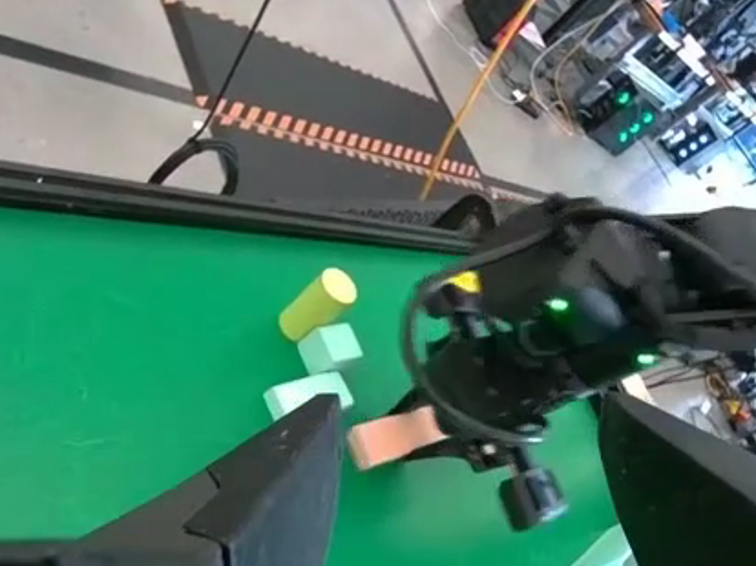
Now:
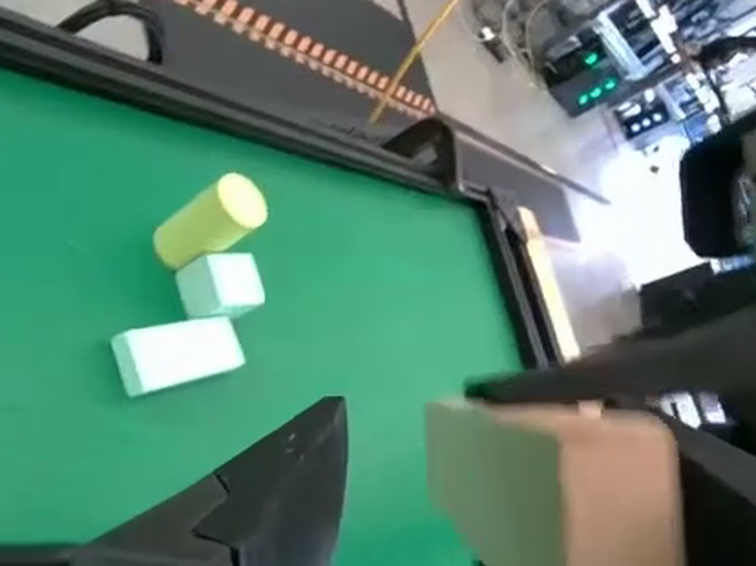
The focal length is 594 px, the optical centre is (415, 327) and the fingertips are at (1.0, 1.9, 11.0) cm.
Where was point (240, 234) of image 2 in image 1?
[339, 310]
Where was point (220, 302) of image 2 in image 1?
[331, 360]
